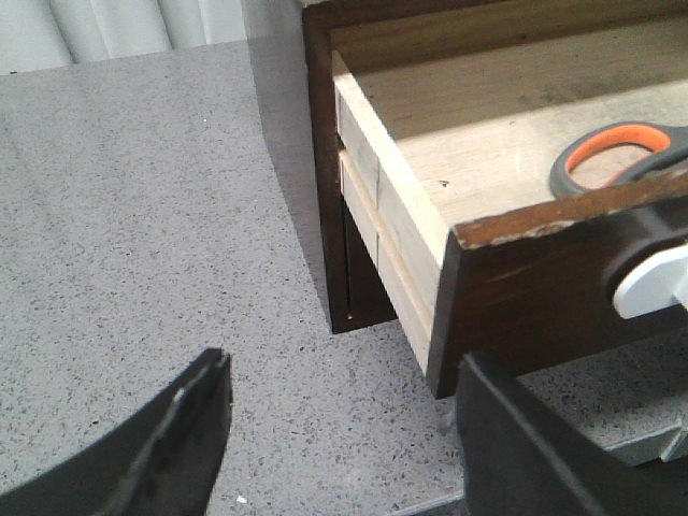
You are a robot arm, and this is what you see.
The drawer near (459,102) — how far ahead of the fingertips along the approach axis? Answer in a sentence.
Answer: The approach depth from the fingertips to the drawer is about 22.8 centimeters.
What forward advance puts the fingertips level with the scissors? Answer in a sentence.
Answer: Only counting the approach direction, the scissors are forward of the fingertip plane by 17.1 centimeters.
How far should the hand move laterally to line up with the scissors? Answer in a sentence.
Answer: Measured sideways from the fingers, the position of the scissors is 16.6 centimeters to the right.
